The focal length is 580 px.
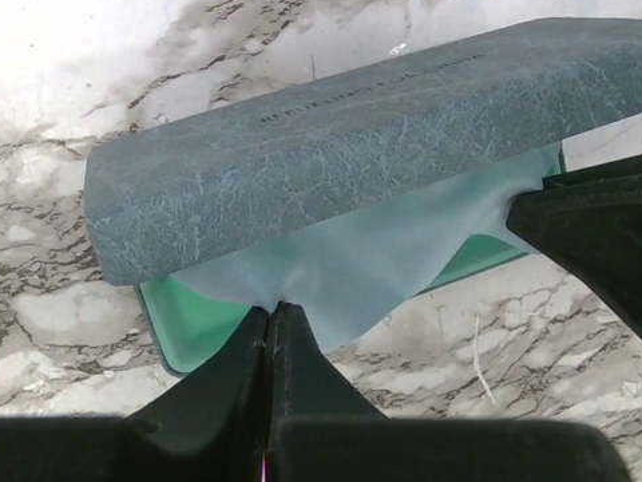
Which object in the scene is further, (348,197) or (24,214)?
(24,214)

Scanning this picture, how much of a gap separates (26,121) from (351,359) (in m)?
0.144

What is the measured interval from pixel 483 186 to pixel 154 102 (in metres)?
0.109

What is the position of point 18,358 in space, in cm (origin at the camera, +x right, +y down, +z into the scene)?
(-10.3, 4.0, 19.3)

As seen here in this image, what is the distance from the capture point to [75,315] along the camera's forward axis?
0.641 feet

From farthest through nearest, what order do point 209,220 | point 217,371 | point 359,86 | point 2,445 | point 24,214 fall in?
1. point 24,214
2. point 359,86
3. point 209,220
4. point 217,371
5. point 2,445

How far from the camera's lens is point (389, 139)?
0.417ft

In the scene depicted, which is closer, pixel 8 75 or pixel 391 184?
pixel 391 184

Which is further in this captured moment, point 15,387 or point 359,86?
point 15,387

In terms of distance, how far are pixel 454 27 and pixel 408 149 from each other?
10.9cm

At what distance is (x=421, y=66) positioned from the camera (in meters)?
0.167

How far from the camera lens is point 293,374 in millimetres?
96

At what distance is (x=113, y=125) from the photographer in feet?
0.618

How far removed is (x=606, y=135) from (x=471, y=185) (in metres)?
0.107

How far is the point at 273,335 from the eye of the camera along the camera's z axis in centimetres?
12.1

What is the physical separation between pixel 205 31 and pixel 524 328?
0.573ft

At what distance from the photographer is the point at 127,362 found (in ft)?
0.667

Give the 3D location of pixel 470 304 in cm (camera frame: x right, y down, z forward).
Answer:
(6.1, 2.6, 23.9)

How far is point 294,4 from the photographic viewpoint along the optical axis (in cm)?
19.8

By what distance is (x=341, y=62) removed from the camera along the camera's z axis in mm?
206

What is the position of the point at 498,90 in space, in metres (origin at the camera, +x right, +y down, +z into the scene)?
(0.040, -0.034, 0.133)

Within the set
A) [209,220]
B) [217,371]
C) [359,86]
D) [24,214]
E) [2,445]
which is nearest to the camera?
[2,445]

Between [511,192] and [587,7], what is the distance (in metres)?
0.107
